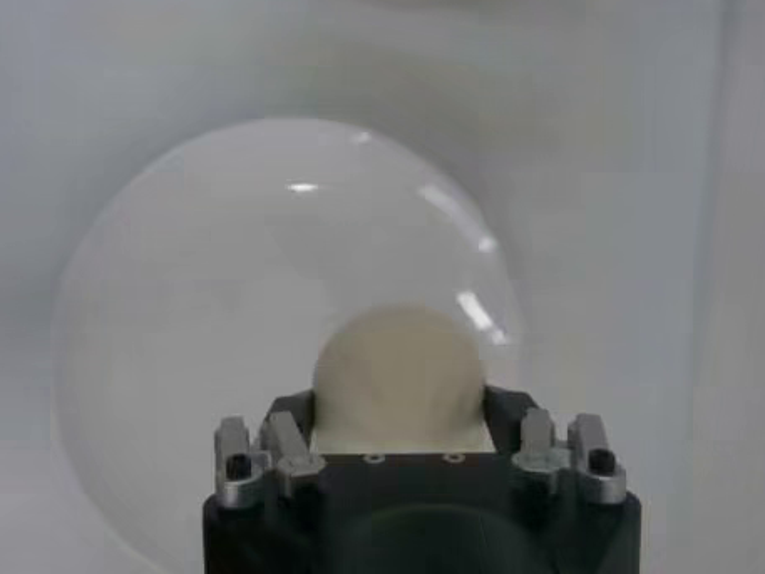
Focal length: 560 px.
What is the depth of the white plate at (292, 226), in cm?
36.3
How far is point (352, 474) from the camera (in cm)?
15.7
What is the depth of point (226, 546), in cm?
13.6
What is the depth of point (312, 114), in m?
0.392
